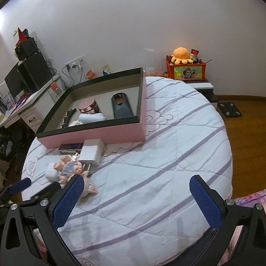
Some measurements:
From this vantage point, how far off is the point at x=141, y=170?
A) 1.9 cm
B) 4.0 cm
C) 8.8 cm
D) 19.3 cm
D

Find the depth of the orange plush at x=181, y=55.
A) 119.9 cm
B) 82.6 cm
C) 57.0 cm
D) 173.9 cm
B

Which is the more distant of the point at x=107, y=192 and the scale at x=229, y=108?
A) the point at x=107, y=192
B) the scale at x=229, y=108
B

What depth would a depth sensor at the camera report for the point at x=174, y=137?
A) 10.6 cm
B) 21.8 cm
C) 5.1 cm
B

